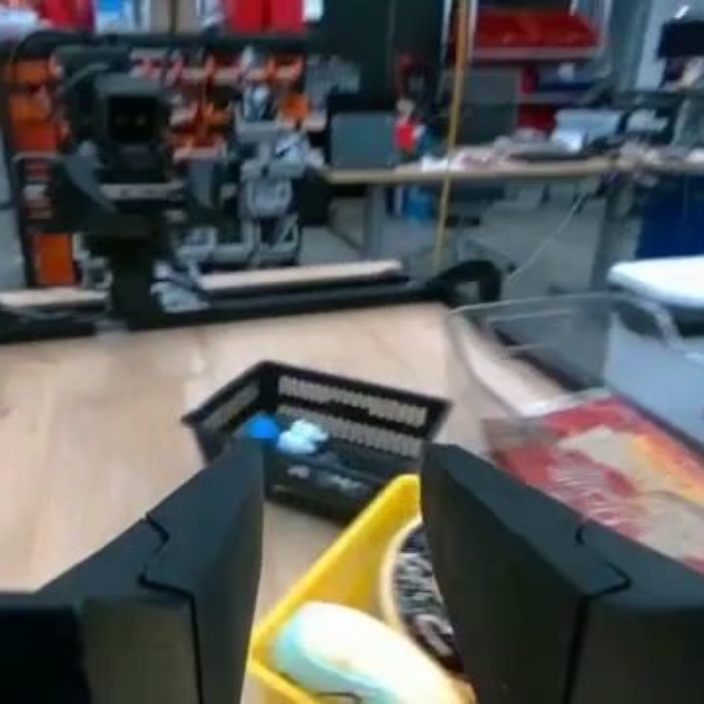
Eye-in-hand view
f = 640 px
### From the jaws, how far left or right is the packet at pixel column 622, row 470?
19.4 cm to the right

### For alignment with the yellow basket at pixel column 323, row 568, how much vertical motion in the tool frame does the gripper need?
13.6 cm down

### fingertips to the yellow basket at pixel column 323, row 568, forward component along the approach axis only?
approx. 14.0 cm

### how far in front of the tool tip is the packet at pixel column 622, row 470, along the approach
approx. 23.3 cm

### how far up or down should you move the gripper, in its own frame, to line up on the packet at pixel column 622, row 470?
14.0 cm down

